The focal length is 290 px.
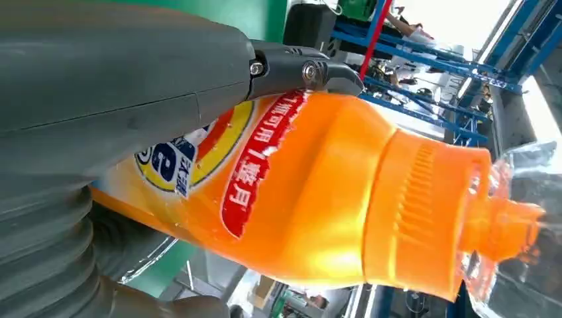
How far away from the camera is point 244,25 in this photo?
2.035ft

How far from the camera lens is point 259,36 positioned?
0.70 m
